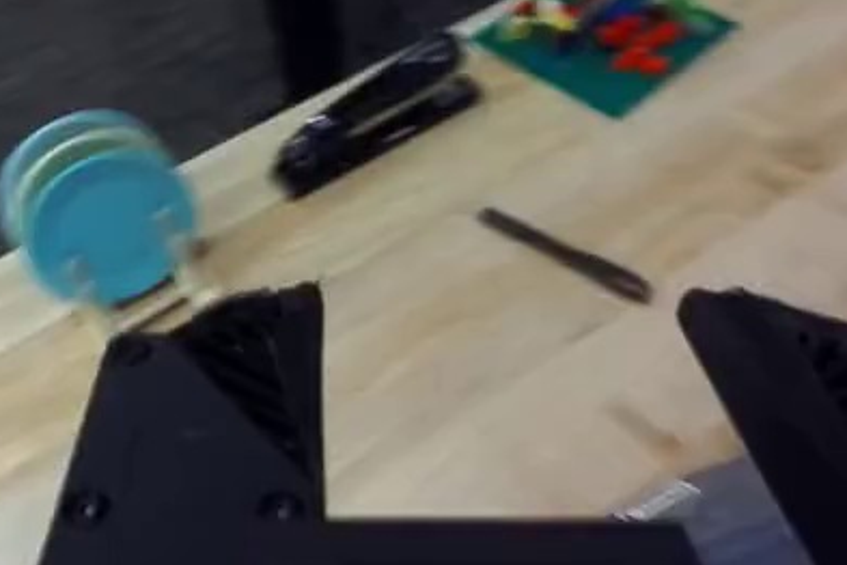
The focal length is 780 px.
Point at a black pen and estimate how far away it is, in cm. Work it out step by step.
Location: (567, 253)
Edge pixels: (478, 210), (651, 297)
Size in the image = √((651 - 478)² + (297 - 210)²) = 194 px
Real size ≈ 13.0 cm
Distance = focal length · real size / size in the image = 780 · 13.0 / 194 = 52.3 cm
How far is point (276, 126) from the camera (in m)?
0.67
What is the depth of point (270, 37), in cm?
225.3
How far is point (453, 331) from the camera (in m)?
0.52
